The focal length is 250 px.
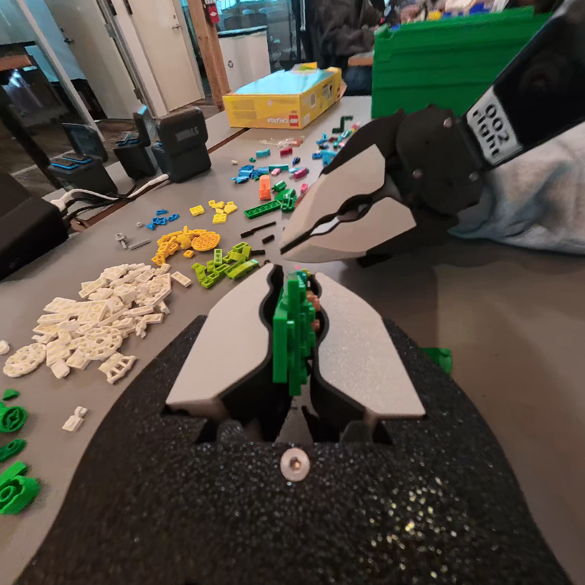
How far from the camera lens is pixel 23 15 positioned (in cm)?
234.1

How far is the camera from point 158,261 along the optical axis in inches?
10.33

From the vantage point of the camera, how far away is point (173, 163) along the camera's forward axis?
376 millimetres

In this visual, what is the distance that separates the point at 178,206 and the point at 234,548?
384 millimetres

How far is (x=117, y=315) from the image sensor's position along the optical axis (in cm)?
21.0

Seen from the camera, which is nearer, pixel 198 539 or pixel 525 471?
pixel 198 539

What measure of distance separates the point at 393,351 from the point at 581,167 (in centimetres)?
24.3

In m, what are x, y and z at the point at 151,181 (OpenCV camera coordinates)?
(-0.222, -0.175, 0.387)

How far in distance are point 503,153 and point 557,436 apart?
0.545ft

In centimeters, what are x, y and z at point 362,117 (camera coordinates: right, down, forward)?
(15.6, -39.0, 55.2)

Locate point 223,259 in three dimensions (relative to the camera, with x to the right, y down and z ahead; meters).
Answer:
(-0.072, -0.035, 0.257)

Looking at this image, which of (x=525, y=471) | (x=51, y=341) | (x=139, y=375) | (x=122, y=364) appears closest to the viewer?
(x=139, y=375)

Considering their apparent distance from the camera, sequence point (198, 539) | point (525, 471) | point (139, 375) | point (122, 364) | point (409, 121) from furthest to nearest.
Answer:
point (122, 364)
point (409, 121)
point (525, 471)
point (139, 375)
point (198, 539)

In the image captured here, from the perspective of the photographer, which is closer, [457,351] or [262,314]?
[262,314]

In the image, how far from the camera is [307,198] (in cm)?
16.2

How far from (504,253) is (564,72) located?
0.165 m

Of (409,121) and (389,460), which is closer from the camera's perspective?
(389,460)

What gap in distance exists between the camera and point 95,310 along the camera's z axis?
0.217m

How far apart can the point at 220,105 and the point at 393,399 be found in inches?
158.95

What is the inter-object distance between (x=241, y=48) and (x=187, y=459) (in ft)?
16.218

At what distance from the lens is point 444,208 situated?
16.8cm

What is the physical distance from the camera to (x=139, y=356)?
0.633ft

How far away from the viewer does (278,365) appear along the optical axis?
0.061m
